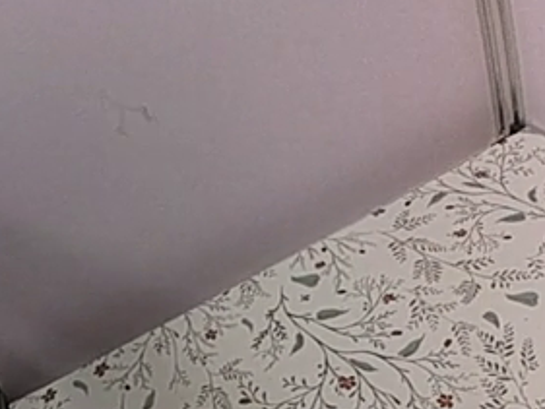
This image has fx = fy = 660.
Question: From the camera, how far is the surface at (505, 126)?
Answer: 0.855 m

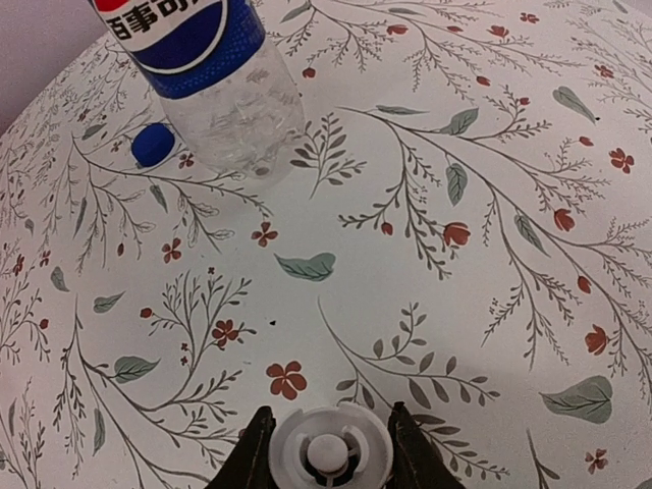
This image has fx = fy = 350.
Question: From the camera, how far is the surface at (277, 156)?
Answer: 0.180 m

